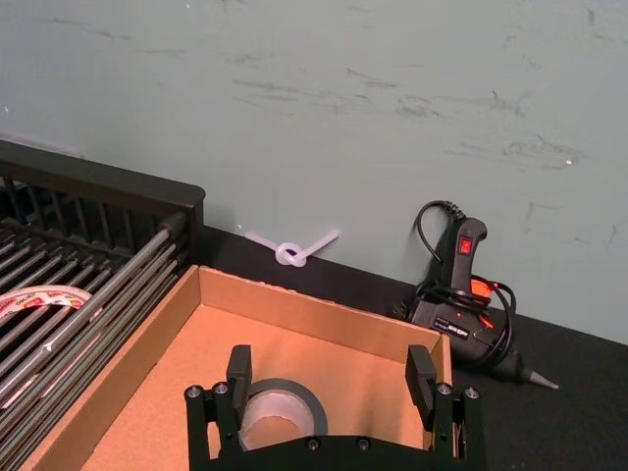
### Checking: how far is the silver tape at (275,408) from my camera right now? In millimetres, please. Leave out the unit.
248

### Checking: how far is pixel (568,328) from my camera right now? In millimetres, please. Leave out the unit.
359

### Checking: how far is pixel (133,297) from my camera right now? In millimetres, please. Leave out the unit.
259

